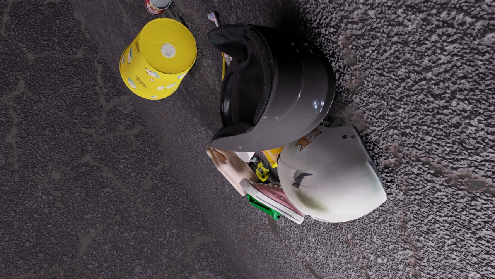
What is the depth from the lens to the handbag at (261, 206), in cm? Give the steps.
Edges: (246, 196), (279, 218)
Physical size parallel to the image plane ≈ 14.3 cm
Size in pixels = sqrt((279 - 246)^2 + (218 - 196)^2) = 40 px
Focal length ≈ 350 px
Distance = focal length * physical size / size in pixels = 350 * 14.3 / 40 = 125.1 cm
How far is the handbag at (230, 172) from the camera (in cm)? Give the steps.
Edges: (207, 149), (247, 193)
Physical size parallel to the image plane ≈ 22.5 cm
Size in pixels = sqrt((247 - 207)^2 + (193 - 149)^2) = 59 px
Distance = focal length * physical size / size in pixels = 350 * 22.5 / 59 = 133.5 cm
